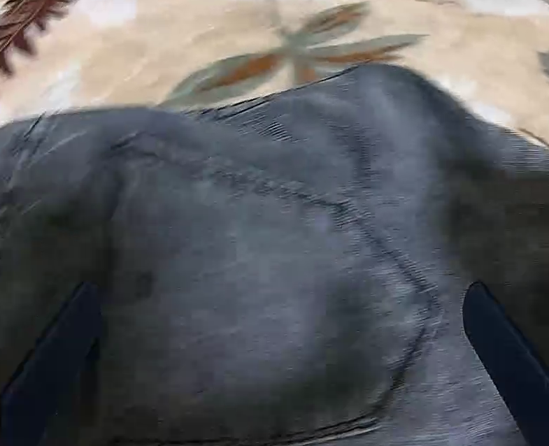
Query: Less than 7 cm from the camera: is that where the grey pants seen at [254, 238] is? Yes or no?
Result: no
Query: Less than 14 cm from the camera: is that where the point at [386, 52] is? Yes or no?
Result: no
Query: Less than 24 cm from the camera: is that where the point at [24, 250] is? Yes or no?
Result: yes
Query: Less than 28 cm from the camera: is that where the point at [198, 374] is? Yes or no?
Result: yes
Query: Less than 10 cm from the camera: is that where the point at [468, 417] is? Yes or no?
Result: no
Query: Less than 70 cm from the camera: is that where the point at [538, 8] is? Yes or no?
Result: yes
